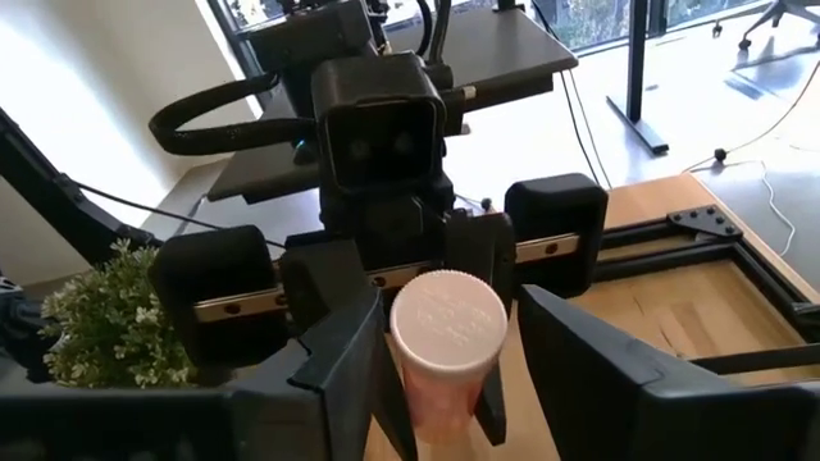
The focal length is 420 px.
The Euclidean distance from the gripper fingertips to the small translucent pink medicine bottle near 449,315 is 0.016 metres.
